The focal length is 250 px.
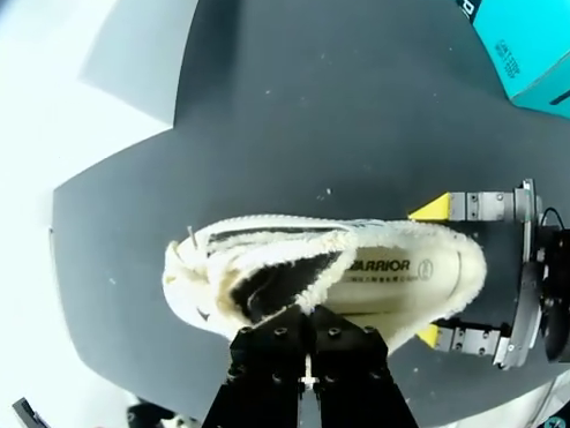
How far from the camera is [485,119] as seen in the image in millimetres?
172

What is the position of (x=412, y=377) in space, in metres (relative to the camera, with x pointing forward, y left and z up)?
(0.181, -0.126, -0.167)

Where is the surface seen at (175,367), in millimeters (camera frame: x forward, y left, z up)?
(246, 146, -195)

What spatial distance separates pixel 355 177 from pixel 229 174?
120 mm

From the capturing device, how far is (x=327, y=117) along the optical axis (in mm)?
212

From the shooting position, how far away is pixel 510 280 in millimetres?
159

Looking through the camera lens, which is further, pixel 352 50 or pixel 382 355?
pixel 352 50

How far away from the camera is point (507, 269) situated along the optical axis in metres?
0.162

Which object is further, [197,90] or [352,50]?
[197,90]

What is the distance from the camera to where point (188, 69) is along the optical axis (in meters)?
0.254

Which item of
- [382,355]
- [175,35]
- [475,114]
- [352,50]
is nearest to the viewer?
[382,355]

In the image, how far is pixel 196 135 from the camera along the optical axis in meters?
0.245

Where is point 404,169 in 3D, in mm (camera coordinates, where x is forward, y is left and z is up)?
(194, -104, 40)

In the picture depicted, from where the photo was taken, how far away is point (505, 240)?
16.4 centimetres

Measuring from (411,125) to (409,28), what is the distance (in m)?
0.134

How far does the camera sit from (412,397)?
0.178m

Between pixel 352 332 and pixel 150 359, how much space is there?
32.2 cm

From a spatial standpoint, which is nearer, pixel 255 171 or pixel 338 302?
pixel 338 302

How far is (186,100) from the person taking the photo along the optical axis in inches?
9.88

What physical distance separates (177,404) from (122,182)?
0.321 metres

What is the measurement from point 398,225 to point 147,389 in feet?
1.369

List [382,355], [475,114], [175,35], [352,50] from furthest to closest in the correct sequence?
[175,35] → [352,50] → [475,114] → [382,355]

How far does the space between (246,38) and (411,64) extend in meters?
0.192
